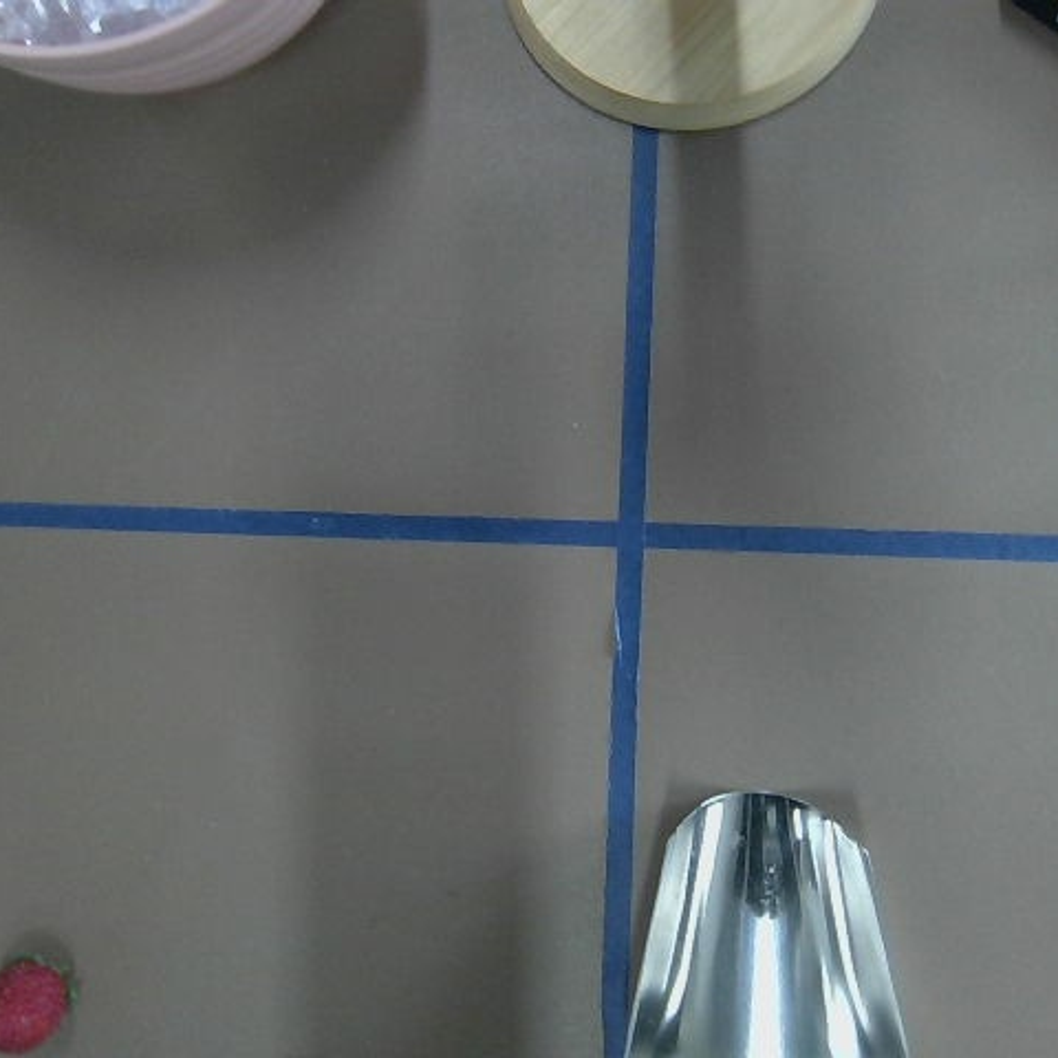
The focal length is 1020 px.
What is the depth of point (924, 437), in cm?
38.3
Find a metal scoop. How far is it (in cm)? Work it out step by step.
Pixel: (765, 953)
Edge pixels: (651, 925), (878, 925)
Apparent size = 878 - 651 = 227 px
Physical size ~ 8.0 cm
Distance from the camera = focal length * physical size / apparent size = 1020 * 8.0 / 227 = 35.9 cm
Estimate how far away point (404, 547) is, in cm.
39.6
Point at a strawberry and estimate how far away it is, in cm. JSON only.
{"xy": [27, 1001], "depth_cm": 37.8}
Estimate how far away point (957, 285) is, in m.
0.385
